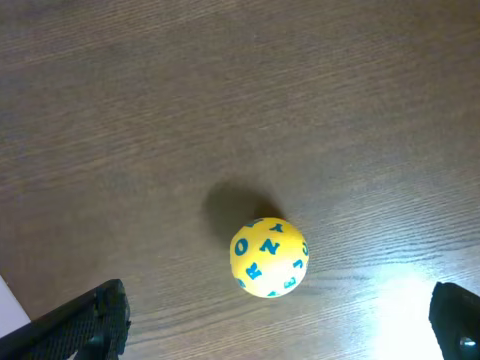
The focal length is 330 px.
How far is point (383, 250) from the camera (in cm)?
31.8
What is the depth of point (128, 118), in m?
0.285
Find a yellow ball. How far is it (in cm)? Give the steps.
Pixel: (269, 248)
Edges: (269, 218), (269, 297)
Apparent size = 297 − 218 = 79 px
Actual size ≈ 6.1 cm
Depth = focal length × actual size / apparent size = 330 × 6.1 / 79 = 25.5 cm
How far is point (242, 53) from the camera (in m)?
0.286
